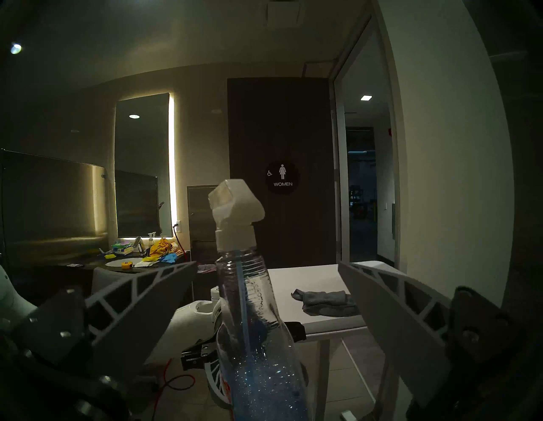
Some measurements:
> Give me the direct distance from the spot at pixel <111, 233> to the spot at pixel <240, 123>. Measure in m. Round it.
From the spot at pixel <111, 233> to the spot at pixel <240, 123> it is 1.8 m.
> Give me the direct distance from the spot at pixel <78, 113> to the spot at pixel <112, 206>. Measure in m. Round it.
From the spot at pixel <78, 113> to the spot at pixel <112, 206> it is 1.2 m.
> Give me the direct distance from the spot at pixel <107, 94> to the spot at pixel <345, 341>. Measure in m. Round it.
From the spot at pixel <107, 94> to the spot at pixel <345, 341> it is 3.5 m.
